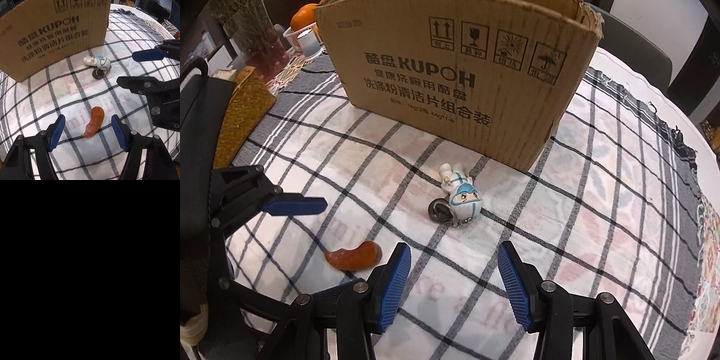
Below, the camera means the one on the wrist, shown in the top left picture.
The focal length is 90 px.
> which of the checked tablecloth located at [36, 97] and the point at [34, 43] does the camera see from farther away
checked tablecloth located at [36, 97]
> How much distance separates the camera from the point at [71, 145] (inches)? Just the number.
4.8
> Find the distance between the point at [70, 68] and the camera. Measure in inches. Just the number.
6.7
